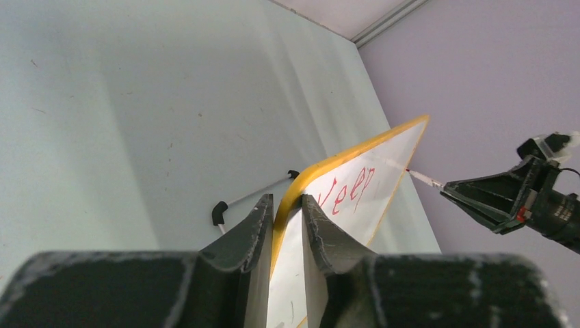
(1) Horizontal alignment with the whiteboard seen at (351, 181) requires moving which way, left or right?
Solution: I'm going with right.
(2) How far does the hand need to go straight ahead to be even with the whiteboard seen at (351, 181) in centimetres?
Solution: Roughly 4.9 cm.
